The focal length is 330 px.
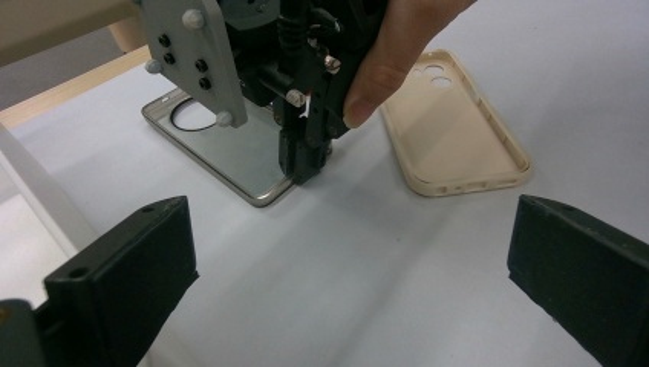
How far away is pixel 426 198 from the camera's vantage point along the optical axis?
224 millimetres

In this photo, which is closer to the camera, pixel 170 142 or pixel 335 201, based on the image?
pixel 335 201

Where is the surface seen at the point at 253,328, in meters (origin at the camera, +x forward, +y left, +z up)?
(0.175, 0.037, -0.076)

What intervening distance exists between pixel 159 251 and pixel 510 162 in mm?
235

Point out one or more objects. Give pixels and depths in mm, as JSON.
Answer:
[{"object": "case", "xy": [459, 130], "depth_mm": 263}, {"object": "phone", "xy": [228, 149], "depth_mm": 273}]

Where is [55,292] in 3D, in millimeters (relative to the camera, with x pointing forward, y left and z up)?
(56, 46, -19)

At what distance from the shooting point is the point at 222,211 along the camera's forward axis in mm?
229

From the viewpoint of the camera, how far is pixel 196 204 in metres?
0.24

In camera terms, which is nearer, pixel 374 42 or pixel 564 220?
pixel 564 220

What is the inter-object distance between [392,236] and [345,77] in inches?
4.00

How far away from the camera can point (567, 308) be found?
0.07m

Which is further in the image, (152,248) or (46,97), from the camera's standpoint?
(46,97)

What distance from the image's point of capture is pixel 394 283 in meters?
0.18

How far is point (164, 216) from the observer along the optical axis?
80mm

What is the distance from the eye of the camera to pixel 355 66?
15.2 cm

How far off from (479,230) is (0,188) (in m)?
0.34

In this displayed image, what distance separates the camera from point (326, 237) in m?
0.21

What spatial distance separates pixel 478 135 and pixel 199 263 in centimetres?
22.2
